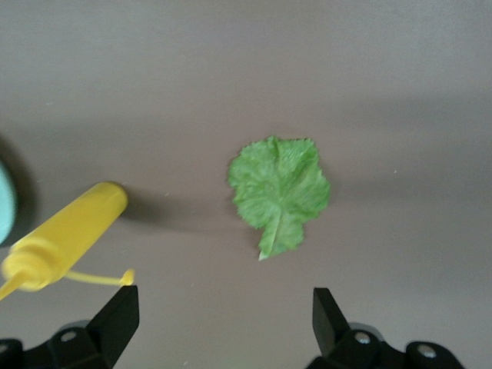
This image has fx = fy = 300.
What is the vector from the point where the gripper's fingertips close together to the lettuce leaf? Camera axes: x right, y down, z forward. Unit: centimeters.

4.8, -6.2, 18.9

where is the yellow squeeze bottle relative to the camera? answer as x, y, z in centimeters, using x right, y down, z forward.

-17.0, 6.0, 24.4

